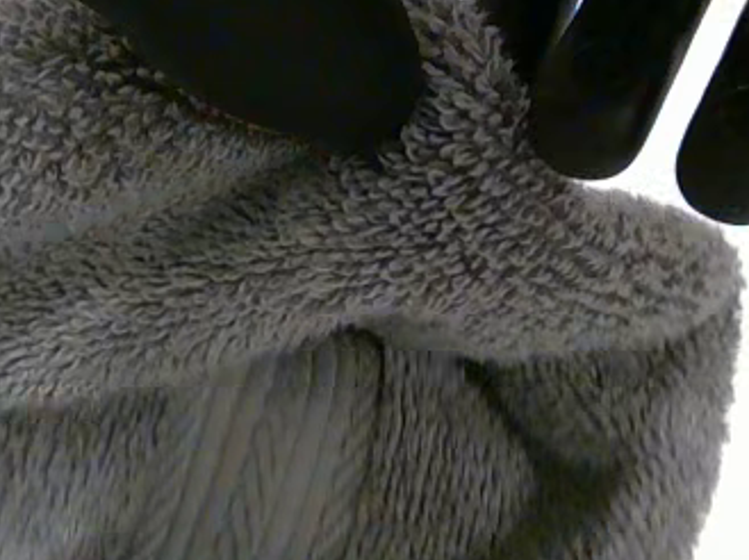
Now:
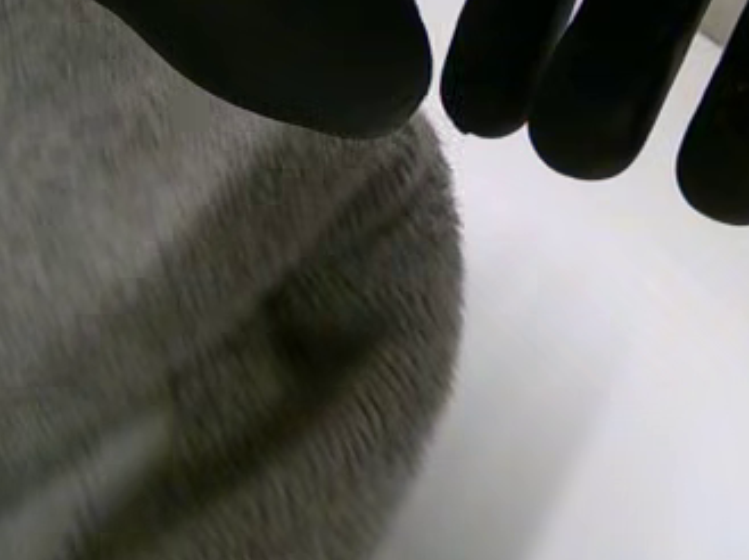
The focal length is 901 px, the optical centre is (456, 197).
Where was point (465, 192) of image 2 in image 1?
hidden
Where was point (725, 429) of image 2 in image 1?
out of view
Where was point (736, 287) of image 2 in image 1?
out of view
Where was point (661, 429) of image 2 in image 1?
out of view
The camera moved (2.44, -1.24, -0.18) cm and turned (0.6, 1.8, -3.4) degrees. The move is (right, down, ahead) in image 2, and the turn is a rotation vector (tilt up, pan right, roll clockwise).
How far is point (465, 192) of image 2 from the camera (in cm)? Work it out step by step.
Match in image 1: hidden, so can't triangulate
Depth ≈ 38.8 cm
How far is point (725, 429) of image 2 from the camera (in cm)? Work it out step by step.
Match in image 1: out of view, so can't triangulate
Depth ≈ 34.7 cm
